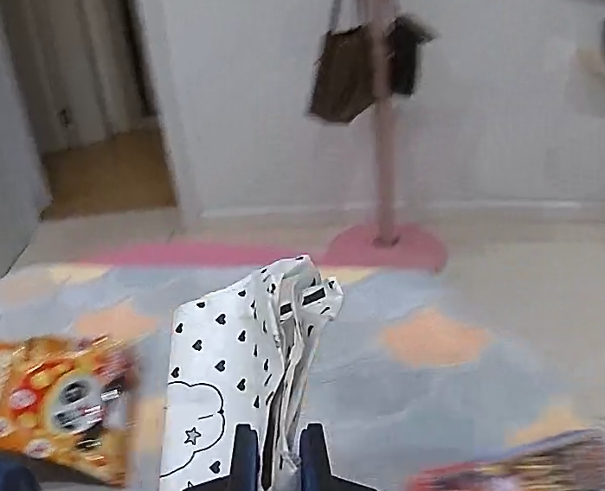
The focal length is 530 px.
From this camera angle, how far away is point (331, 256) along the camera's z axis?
164.8 centimetres

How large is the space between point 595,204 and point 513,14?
741 millimetres

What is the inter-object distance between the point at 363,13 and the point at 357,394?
1276 mm

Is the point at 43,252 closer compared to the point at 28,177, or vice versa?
the point at 43,252

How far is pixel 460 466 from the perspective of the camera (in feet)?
0.632

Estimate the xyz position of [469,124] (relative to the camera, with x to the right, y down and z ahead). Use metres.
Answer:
(0.538, -0.403, 1.647)

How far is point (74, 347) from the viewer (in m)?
0.271

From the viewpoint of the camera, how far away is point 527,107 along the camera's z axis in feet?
5.228

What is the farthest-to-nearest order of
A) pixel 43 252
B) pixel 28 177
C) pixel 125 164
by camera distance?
1. pixel 125 164
2. pixel 28 177
3. pixel 43 252

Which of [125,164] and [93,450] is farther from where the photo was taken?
[125,164]

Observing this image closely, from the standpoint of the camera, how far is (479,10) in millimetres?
1455

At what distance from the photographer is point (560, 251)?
1614 millimetres

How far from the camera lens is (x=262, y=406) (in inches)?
5.35

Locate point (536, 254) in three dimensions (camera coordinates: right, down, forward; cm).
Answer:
(75.2, 1.2, 161.0)

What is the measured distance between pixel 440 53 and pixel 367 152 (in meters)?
0.408

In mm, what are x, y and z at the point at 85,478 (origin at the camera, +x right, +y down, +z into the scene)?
(-105, 110, 225)

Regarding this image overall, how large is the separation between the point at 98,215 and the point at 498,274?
159.6 centimetres

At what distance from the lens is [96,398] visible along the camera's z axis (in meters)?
0.249

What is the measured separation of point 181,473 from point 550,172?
1829 mm

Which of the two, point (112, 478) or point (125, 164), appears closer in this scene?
point (112, 478)

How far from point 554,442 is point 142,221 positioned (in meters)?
2.006

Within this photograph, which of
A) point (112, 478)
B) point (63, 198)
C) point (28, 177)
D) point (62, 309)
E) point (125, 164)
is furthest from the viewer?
point (125, 164)

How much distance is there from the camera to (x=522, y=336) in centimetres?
130.9
